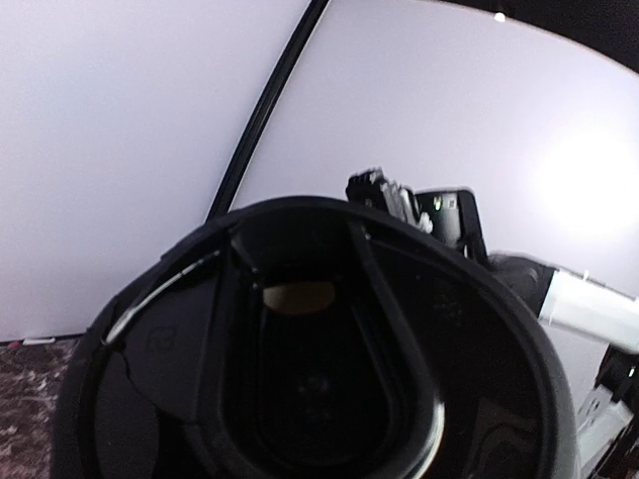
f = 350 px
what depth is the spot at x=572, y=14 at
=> 1.515 m
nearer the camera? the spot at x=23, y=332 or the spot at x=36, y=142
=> The spot at x=36, y=142
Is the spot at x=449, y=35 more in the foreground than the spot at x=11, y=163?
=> No
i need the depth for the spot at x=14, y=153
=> 0.342 m
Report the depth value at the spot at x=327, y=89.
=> 0.729 m
